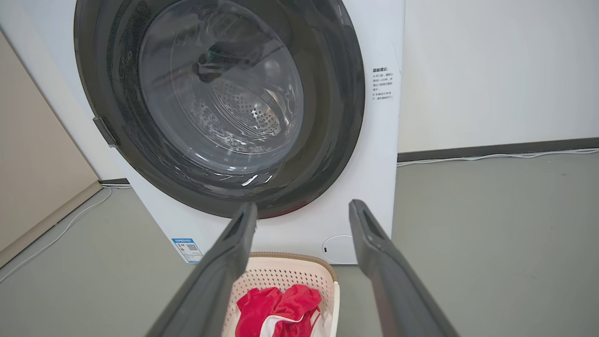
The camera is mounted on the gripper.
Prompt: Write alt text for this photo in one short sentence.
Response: A gripper reaches toward a front-loading washing machine with a basket of red and white fabric on the floor below it.

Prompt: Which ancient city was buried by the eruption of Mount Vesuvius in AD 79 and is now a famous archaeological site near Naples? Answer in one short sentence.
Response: The city was Pompeii.

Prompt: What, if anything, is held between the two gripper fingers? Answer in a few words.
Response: Nothing, it's empty

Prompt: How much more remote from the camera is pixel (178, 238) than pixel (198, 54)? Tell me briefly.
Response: Roughly 23.8 cm.

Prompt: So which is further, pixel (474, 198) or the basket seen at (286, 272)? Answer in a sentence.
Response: Pixel (474, 198) is deeper.

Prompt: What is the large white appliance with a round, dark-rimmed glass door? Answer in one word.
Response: Washer

